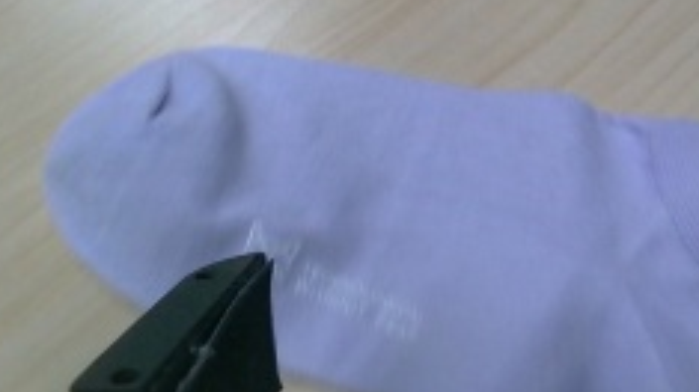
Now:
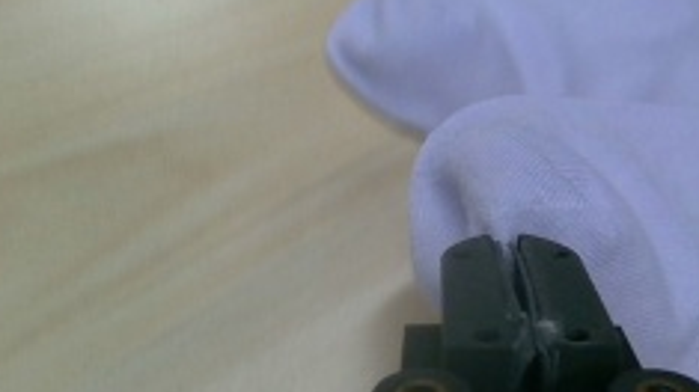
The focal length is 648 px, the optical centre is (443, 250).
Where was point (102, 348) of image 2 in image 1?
out of view
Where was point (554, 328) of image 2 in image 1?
moved
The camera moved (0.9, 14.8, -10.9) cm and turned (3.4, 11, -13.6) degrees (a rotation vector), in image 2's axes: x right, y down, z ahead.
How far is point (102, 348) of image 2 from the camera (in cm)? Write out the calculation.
Match in image 1: out of view, so can't triangulate
Depth ≈ 14.9 cm
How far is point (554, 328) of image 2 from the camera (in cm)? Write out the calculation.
Match in image 1: it moved, so can't triangulate
Depth ≈ 8.1 cm
